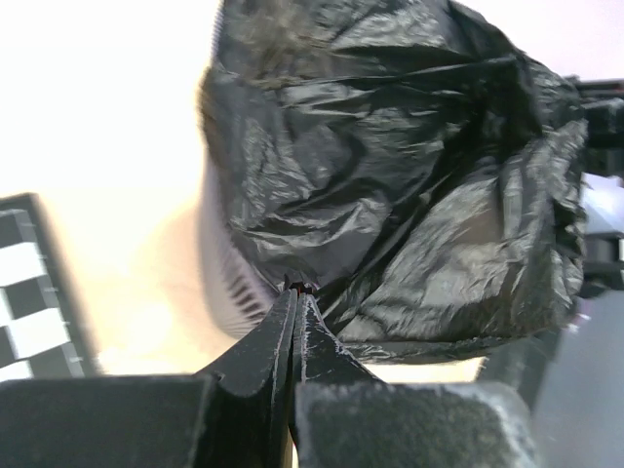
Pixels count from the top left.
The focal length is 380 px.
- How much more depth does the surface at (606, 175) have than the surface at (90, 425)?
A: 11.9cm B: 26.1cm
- B
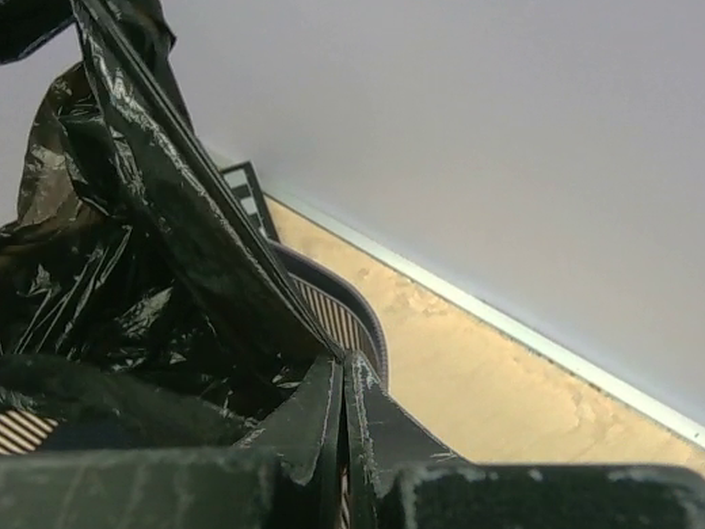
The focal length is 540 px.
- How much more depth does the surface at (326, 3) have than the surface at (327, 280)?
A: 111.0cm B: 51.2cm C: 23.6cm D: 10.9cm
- C
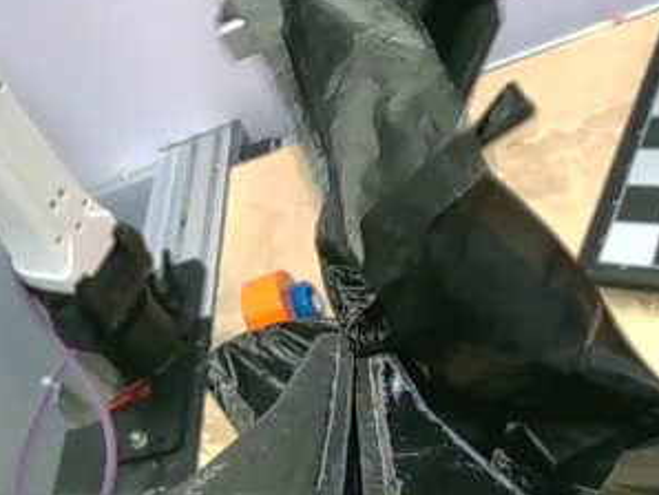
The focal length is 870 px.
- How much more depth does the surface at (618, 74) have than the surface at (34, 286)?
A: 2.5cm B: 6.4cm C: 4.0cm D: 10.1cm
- D
